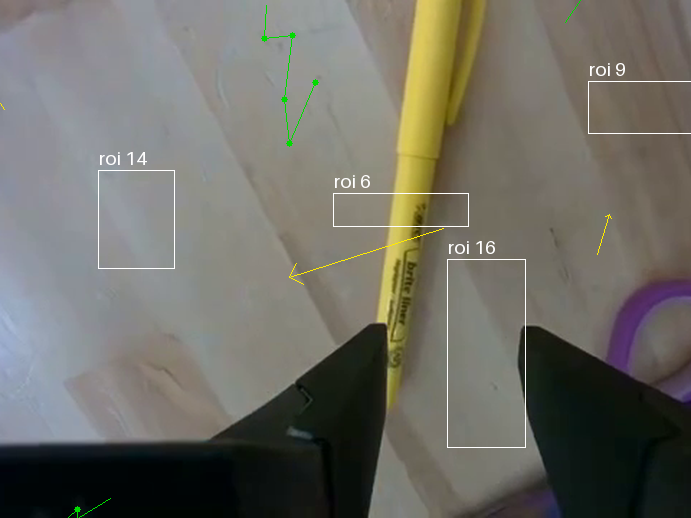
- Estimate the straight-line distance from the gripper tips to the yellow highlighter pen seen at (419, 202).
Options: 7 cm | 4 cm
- 4 cm
